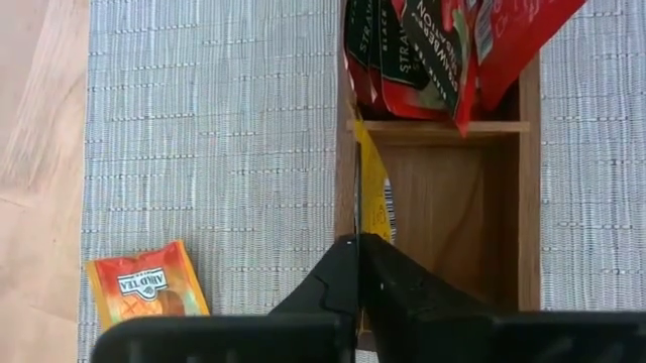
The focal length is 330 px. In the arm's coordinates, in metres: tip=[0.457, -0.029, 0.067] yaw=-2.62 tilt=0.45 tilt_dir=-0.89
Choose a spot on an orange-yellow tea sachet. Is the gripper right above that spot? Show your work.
Orange-yellow tea sachet: pixel (144, 283)
Spot straight below the gripper: (354, 232)
Error right in the image ≈ -0.118 m
Error up in the image ≈ -0.029 m
Image right, in the arm's axes = (cos(yaw), sin(yaw)) = (cos(-2.62), sin(-2.62)) = (-0.867, -0.498)
Image up, in the arm's axes = (-sin(yaw), cos(yaw)) = (0.498, -0.867)
Move = error right × image right + error up × image up = -0.118 × (-0.867, -0.498) + (-0.029) × (0.498, -0.867) = (0.088, 0.084) m
Target = tip + move = (0.457, -0.029) + (0.088, 0.084) = (0.545, 0.055) m
Length of the move = √(0.088² + 0.084²) = 0.122 m
Lined up (within 0.02 m)? 0.122 ≥ 0.02, so no
